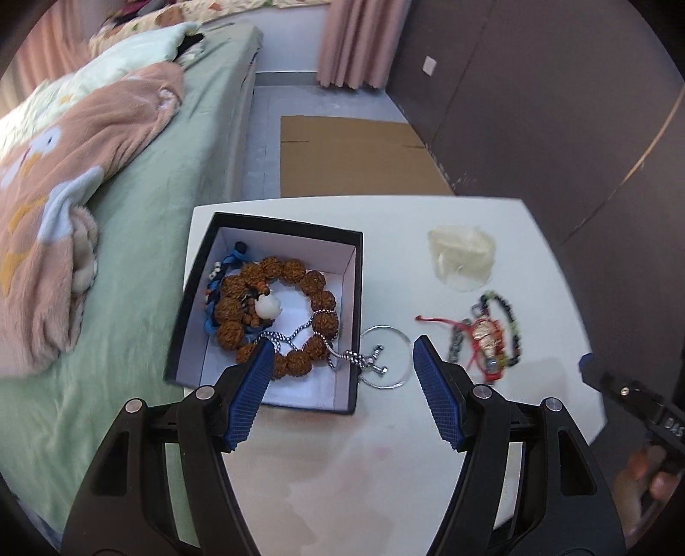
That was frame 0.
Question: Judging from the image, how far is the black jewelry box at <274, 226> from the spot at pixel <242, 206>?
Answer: 0.092 m

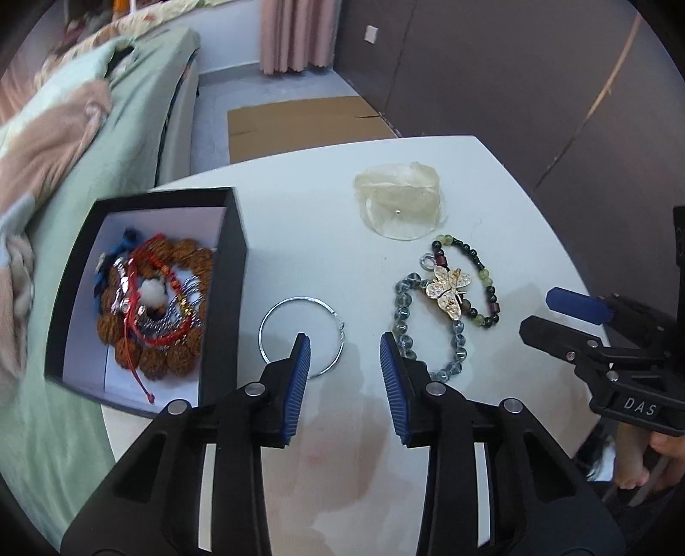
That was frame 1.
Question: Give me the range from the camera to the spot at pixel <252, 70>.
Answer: 1.167 m

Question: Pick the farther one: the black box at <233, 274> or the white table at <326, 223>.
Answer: the white table

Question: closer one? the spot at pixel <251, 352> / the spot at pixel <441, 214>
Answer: the spot at pixel <251, 352>

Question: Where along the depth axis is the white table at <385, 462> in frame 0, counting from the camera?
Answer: 0.156 m

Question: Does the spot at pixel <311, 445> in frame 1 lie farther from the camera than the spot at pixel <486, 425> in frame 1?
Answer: yes

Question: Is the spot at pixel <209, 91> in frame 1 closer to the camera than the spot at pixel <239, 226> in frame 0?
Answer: no

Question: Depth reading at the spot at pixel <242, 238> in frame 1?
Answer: 0.157 m

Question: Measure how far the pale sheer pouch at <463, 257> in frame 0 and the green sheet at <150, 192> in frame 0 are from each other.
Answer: 0.351 m

